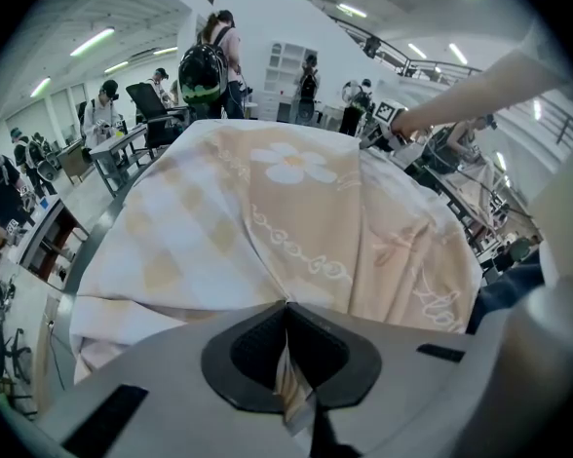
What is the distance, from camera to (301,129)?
1.581ft

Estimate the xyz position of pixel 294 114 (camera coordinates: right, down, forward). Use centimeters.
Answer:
(17.1, -226.2, 248.6)

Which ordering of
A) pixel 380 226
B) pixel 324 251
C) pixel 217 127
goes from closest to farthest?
pixel 324 251, pixel 380 226, pixel 217 127

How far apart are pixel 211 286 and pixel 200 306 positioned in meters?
0.022

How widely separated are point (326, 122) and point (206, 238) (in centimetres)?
394.6

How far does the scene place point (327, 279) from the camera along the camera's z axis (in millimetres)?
138

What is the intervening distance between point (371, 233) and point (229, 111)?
1465 millimetres

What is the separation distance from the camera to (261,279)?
12.9 cm

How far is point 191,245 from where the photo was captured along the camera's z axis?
0.133m

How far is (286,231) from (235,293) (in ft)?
0.260

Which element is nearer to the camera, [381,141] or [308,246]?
[308,246]

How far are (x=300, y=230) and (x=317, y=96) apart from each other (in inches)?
160.08

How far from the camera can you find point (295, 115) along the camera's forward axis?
8.170 feet

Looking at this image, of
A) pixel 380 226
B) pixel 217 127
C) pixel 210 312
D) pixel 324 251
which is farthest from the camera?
pixel 217 127

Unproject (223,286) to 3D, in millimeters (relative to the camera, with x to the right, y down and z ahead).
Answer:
(-57, 52, 123)

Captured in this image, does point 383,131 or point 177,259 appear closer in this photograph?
point 177,259

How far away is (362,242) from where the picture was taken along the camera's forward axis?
167 millimetres

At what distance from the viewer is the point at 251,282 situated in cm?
12.7

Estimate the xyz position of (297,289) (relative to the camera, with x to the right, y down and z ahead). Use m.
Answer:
(0.010, 0.056, 0.129)

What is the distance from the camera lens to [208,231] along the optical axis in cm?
14.0

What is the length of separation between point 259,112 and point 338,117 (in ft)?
5.966

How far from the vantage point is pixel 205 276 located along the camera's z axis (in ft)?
0.405

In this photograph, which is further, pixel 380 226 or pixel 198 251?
pixel 380 226
